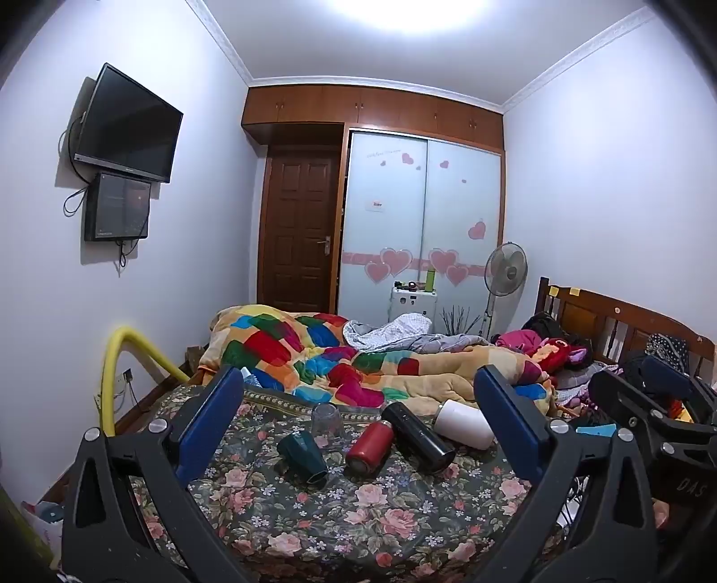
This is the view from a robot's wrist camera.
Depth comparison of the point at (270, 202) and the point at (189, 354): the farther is the point at (270, 202).
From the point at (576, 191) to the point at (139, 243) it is 259 cm.
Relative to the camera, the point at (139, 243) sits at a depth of 110 cm.
